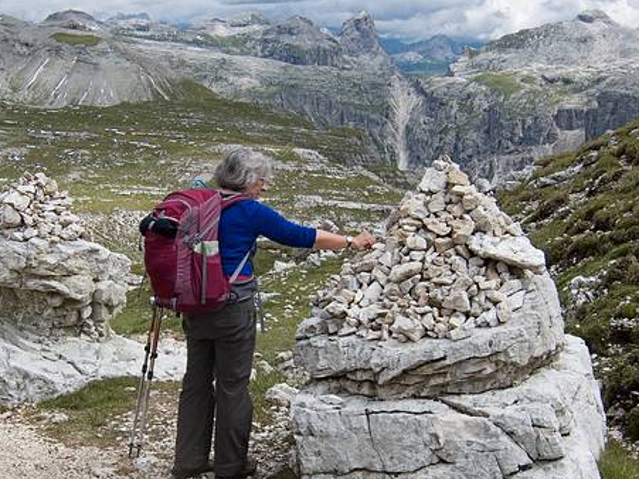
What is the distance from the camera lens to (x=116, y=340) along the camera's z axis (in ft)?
66.1

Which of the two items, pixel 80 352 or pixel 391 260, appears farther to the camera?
pixel 80 352

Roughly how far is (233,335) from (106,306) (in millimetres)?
9517

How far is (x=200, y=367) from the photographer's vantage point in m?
12.1

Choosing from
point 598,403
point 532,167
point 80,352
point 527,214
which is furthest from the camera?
point 532,167

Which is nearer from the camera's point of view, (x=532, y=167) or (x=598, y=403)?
(x=598, y=403)

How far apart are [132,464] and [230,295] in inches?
155

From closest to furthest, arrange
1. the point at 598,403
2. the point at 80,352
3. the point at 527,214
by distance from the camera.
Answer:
the point at 598,403 < the point at 80,352 < the point at 527,214

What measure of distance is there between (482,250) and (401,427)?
2.79 m

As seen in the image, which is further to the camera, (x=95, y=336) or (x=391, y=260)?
(x=95, y=336)

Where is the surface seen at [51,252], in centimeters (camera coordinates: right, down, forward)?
(-632, 31, 1848)

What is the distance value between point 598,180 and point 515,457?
24.9 m

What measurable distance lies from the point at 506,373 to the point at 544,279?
5.67ft

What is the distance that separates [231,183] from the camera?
37.5ft

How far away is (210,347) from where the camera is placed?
12.0 m

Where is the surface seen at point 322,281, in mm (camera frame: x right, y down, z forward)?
(101, 1887, 36177)

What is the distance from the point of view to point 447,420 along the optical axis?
36.0 feet

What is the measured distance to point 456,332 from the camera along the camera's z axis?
11.2 m

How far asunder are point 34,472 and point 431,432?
21.3 ft

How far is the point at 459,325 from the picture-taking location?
1133 centimetres

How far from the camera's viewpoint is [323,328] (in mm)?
11836

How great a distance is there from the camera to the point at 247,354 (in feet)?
39.0

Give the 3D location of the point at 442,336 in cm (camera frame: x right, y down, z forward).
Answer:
(169, 135, 1130)
